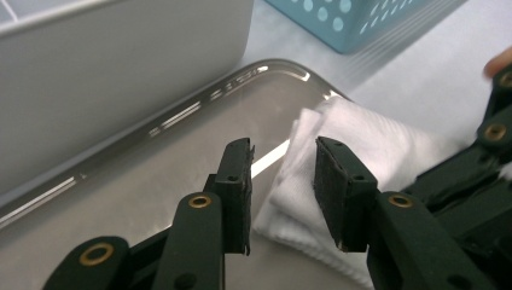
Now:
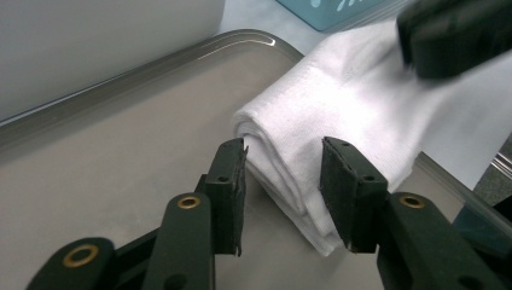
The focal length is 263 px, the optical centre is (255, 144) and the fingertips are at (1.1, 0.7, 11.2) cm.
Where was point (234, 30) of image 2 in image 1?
[258, 61]
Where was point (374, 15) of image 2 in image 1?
[395, 30]
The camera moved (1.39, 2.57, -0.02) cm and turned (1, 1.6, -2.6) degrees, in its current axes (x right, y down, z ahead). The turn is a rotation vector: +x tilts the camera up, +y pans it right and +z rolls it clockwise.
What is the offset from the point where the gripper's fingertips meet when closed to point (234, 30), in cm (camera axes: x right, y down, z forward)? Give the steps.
Same point in image 1: (258, 61)
Lens distortion: small
Without the rotation = (258, 61) rotated by (-1, -1.6, 2.6) degrees = (254, 66)
Shift in y = 66 - 30 = 36 px
Pixels from centre = 66 - 144 = -78 px
Depth = (focal length · move down - pixels from centre · move ahead) / shift = (263 · 2.57 - (-78) · (-0.02)) / 36 = (675.91 - 1.56) / 36 = 674.35 / 36 = 18.7 cm
Right of the camera = (x - centre x) · depth / focal length = (234 - 255) · 18.7 / 263 = -1.5 cm
Down from the camera = (y - centre y) · depth / focal length = (30 - 144) · 18.7 / 263 = -8.1 cm
From the fingertips = (right, down, depth) - fingertips = (-1.5, -8.1, 18.7) - (1.1, 0.7, 11.2) = (-2.6, -8.8, 7.5) cm
Would the fingertips close on that exact spot? no
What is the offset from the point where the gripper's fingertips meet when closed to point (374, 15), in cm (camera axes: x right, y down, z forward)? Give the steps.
Same point in image 1: (395, 30)
Lens distortion: small
Without the rotation = (395, 30) rotated by (-1, -1.6, 2.6) degrees = (390, 43)
Shift in y = 43 - 15 = 28 px
Pixels from centre = 43 - 144 = -101 px
Depth = (focal length · move down - pixels from centre · move ahead) / shift = (263 · 2.57 - (-101) · (-0.02)) / 28 = (675.91 - 2.02) / 28 = 673.89 / 28 = 24.1 cm
Right of the camera ≈ 11.1 cm
Down from the camera ≈ -12.0 cm
From the fingertips = (right, down, depth) - fingertips = (11.1, -12.0, 24.1) - (1.1, 0.7, 11.2) = (10.0, -12.7, 12.9) cm
Would the fingertips close on that exact spot? no
